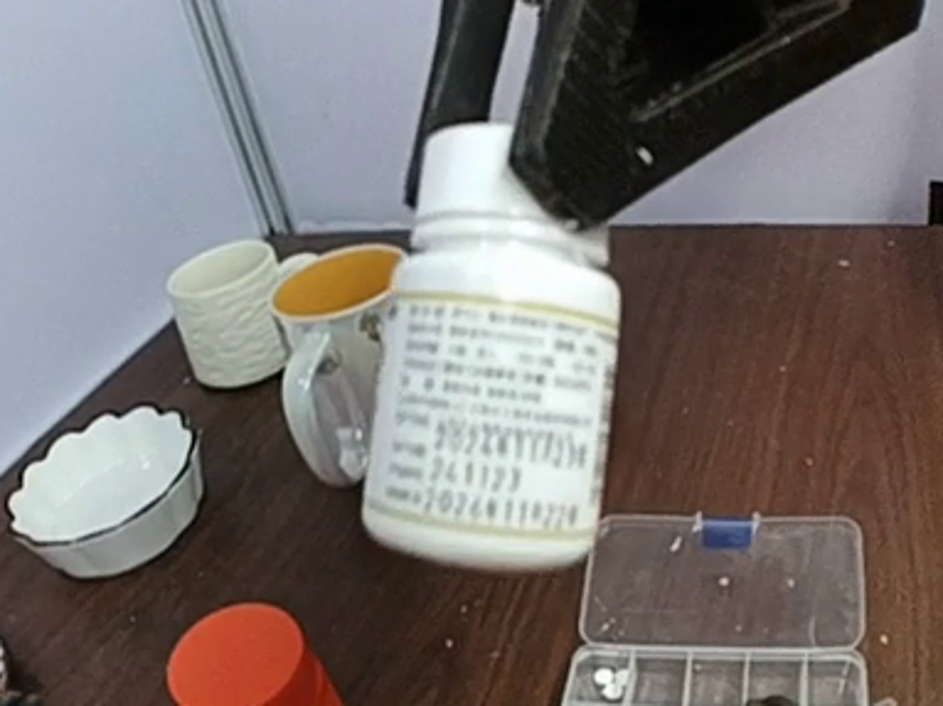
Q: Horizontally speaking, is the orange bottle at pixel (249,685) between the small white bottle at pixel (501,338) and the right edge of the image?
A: no
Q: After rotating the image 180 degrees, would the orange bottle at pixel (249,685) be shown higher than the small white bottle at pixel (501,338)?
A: yes
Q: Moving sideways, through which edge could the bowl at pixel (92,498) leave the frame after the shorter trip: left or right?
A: left
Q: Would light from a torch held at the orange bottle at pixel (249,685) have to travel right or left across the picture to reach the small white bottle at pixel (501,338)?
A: right
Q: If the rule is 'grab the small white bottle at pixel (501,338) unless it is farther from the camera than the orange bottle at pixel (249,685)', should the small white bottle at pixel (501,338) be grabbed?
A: yes
